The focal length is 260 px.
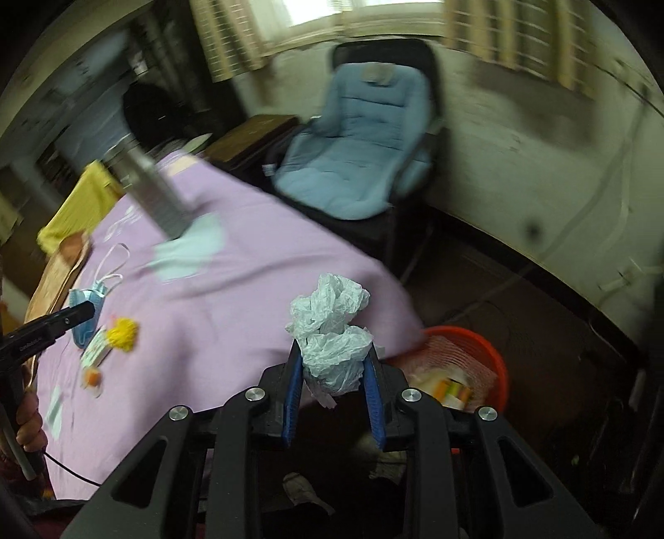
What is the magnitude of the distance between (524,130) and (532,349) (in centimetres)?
81.2

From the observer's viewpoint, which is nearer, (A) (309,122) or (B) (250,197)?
(B) (250,197)

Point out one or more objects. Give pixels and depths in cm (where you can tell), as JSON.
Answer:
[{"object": "crumpled white tissue", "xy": [332, 332], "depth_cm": 11.9}, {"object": "blue padded chair", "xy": [357, 158], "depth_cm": 85.0}, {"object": "orange basket", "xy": [494, 361], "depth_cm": 34.1}, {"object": "duck toy", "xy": [123, 332], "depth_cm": 27.6}, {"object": "tablecloth", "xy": [228, 299], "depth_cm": 27.5}, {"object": "face mask", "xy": [84, 334]}]

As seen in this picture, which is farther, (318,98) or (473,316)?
(318,98)

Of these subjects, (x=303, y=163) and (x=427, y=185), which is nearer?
(x=427, y=185)

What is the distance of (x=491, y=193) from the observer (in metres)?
0.796

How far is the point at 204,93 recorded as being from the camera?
3.991 ft

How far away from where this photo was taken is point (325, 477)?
75.3cm

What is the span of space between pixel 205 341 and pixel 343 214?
57.2 cm

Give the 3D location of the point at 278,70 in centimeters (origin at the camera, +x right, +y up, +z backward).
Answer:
(-28.7, 114.3, -98.8)

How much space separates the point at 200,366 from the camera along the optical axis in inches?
9.33

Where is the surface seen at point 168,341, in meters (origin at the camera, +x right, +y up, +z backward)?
(-0.206, -0.073, -0.269)

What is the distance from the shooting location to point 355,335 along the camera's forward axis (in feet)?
0.371

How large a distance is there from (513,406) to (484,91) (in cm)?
108.1

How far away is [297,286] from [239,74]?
4.500 ft

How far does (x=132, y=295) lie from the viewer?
0.344 metres

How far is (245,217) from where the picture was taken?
1.115 feet

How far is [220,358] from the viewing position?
235 millimetres
